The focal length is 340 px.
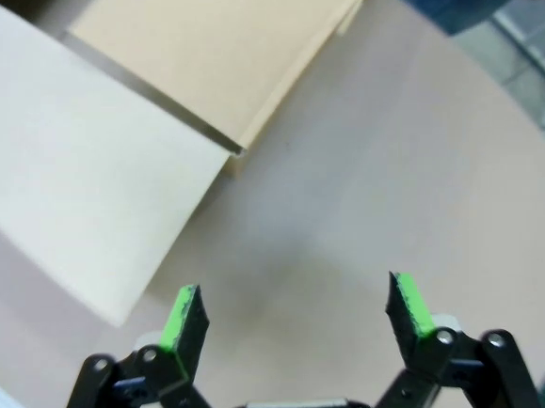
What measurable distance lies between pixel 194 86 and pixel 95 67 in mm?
64

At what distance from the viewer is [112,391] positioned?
3.38 inches

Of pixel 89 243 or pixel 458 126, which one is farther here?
pixel 458 126

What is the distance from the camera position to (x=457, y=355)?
0.286 feet

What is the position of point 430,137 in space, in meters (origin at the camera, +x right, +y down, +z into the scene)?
(0.153, -0.065, 0.305)

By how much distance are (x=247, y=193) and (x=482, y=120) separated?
0.849 ft

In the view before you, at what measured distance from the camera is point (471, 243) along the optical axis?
305 millimetres

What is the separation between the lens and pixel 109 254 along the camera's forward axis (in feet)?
0.559

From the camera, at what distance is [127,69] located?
161 mm

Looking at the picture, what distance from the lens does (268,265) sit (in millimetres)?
286

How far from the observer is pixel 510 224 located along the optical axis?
311 millimetres

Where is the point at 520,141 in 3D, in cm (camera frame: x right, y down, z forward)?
(28.4, -7.3, 31.7)

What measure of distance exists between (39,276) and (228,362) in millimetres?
193

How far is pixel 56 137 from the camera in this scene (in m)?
0.167

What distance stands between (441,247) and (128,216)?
27.5 centimetres

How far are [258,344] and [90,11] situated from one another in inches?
11.03

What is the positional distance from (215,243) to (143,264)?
0.112 meters

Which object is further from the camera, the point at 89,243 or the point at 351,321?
the point at 351,321

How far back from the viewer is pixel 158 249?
172 millimetres

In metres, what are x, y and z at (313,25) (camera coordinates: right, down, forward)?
(0.023, -0.101, 0.176)
